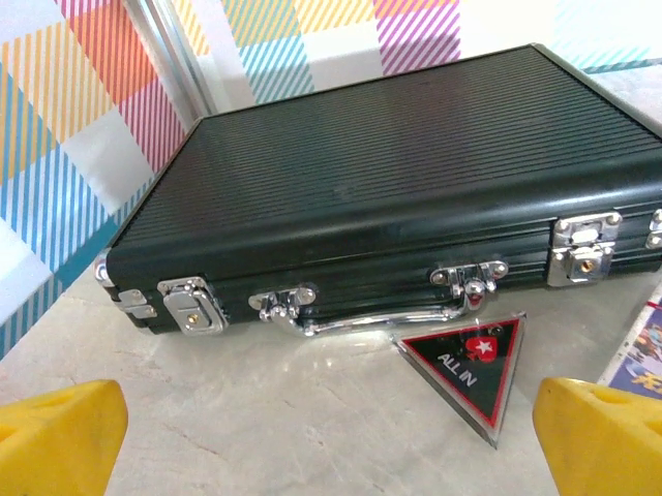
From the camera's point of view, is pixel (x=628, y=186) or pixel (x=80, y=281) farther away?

Looking at pixel (x=80, y=281) and pixel (x=628, y=186), the one further back is pixel (x=80, y=281).

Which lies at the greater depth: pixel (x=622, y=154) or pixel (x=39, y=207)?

Given pixel (x=622, y=154) and pixel (x=39, y=207), the farther one from the lens is pixel (x=39, y=207).

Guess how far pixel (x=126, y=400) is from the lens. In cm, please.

Along the camera's viewing axis, pixel (x=126, y=400) is 22.8 centimeters out.

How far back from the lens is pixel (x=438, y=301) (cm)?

The z-distance from the camera to pixel (x=438, y=301) is 21.1 centimeters.

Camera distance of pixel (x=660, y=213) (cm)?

Looking through the camera, pixel (x=660, y=213) is about 17.0 centimeters away.

